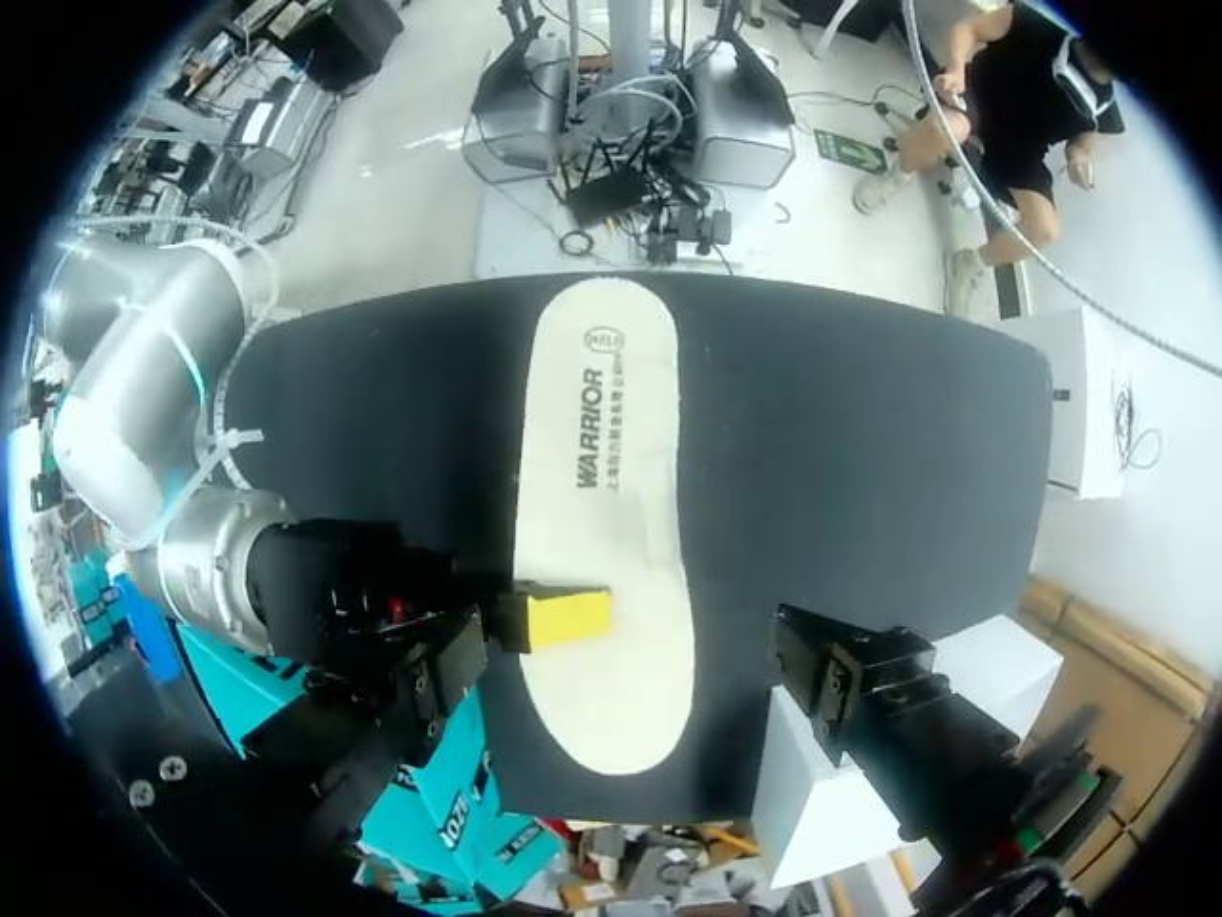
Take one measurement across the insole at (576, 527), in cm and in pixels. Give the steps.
Physical size ≈ 7.1 cm
Edge pixels: (516, 531), (676, 522)
Apparent size = √((676 - 516)² + (531 - 522)²) = 160 px
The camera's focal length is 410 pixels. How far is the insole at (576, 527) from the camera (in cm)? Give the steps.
Depth = focal length × physical size / apparent size = 410 × 7.1 / 160 = 18.2 cm
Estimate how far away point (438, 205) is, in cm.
91.4
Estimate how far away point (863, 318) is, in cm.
30.6
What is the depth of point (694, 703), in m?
0.367
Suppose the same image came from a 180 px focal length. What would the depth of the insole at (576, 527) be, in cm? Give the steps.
Depth = focal length × physical size / apparent size = 180 × 7.1 / 160 = 8.0 cm
